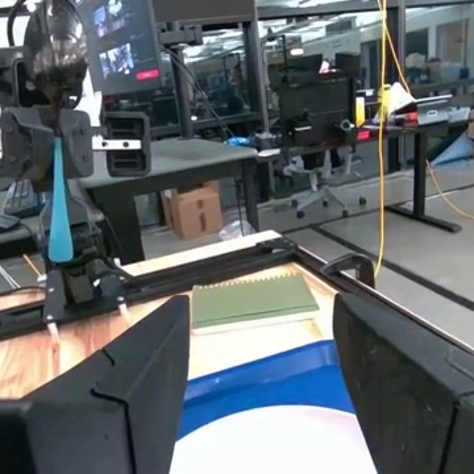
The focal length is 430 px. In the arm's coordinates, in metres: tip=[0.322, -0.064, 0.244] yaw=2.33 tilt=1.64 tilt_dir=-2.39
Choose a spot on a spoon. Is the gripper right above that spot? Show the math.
Spoon: pixel (57, 158)
Spot straight below the gripper: below the picture
Offset right in the picture ≈ -0.158 m
Offset up in the picture ≈ 0.275 m
Picture right, in the arm's axes = (cos(yaw), sin(yaw)) = (cos(2.33), sin(2.33)) = (-0.688, 0.725)
Picture up, in the arm's axes = (-sin(yaw), cos(yaw)) = (-0.725, -0.688)
Move = offset right * picture right + offset up * picture up = -0.158 * (-0.688, 0.725) + 0.275 * (-0.725, -0.688) = (-0.091, -0.304) m
Target = tip + move = (0.322, -0.064) + (-0.091, -0.304) = (0.231, -0.368) m
Length of the move = sqrt((-0.091)^2 + (-0.304)^2) = 0.317 m
Lined up (within 0.02 m)? 0.317 >= 0.02, so no
